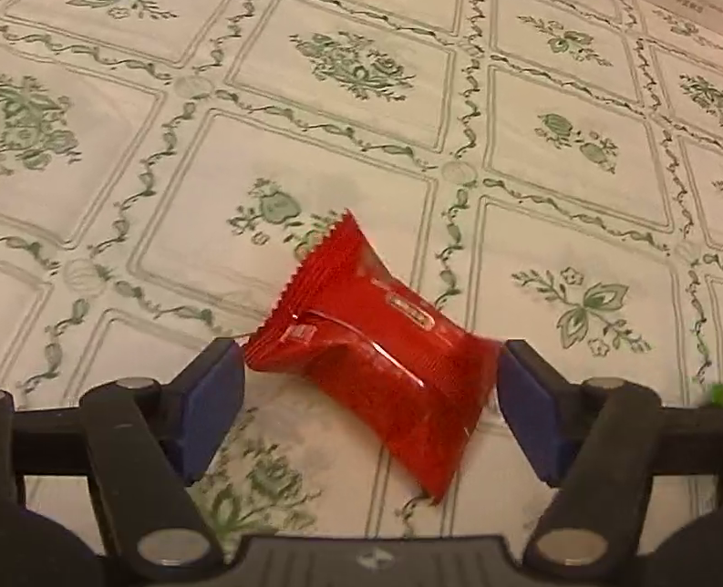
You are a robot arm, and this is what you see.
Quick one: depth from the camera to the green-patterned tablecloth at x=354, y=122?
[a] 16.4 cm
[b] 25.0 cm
b
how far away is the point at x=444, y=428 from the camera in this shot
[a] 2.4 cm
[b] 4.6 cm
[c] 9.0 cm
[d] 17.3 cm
d
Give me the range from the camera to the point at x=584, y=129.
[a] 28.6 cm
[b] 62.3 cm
a
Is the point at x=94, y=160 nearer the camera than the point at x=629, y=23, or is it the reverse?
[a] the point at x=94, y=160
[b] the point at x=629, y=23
a
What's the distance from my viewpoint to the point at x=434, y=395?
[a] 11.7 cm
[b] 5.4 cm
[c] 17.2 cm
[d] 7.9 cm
c
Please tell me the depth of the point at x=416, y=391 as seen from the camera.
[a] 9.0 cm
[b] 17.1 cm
b
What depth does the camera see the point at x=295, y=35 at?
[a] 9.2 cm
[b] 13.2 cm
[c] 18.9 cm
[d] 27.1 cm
d
